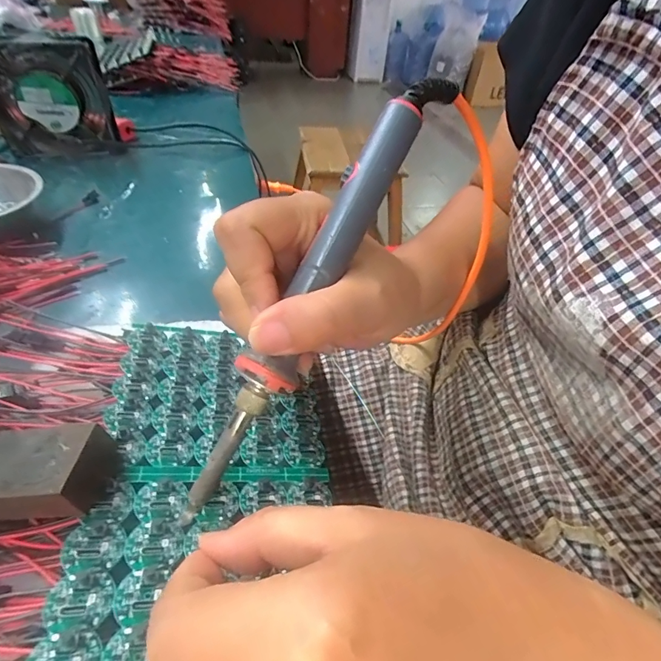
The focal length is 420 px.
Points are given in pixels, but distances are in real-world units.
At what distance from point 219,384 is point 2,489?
0.10 meters

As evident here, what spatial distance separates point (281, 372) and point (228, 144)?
1.665ft

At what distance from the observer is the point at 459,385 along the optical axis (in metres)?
0.32

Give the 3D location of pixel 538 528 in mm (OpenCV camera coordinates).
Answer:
(121, 115, 245)

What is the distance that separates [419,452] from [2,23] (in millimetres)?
1393

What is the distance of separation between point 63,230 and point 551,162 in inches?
15.78

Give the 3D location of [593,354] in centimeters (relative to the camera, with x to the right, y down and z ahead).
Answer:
(11.0, 1.0, 17.5)

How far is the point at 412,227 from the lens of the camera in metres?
2.08

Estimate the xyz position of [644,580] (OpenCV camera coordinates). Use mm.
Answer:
(162, 129, 217)

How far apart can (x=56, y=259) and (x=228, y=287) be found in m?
0.26

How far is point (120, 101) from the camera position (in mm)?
710

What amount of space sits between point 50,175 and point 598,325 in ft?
1.89

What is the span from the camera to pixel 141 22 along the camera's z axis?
117.5 centimetres

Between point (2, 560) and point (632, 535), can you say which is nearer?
point (2, 560)

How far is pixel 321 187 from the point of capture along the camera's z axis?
3.640 ft

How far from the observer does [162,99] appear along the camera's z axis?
28.67 inches

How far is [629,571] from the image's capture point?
0.722 ft

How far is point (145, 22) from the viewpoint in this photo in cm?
119.5

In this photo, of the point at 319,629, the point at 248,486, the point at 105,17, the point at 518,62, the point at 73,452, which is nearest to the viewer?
the point at 319,629

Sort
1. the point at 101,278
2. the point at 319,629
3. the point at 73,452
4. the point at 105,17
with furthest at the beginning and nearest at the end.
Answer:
the point at 105,17
the point at 101,278
the point at 73,452
the point at 319,629

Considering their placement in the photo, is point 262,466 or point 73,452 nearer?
point 73,452

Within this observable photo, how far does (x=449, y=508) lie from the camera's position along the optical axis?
0.30 meters

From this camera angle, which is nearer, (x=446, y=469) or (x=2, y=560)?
(x=2, y=560)
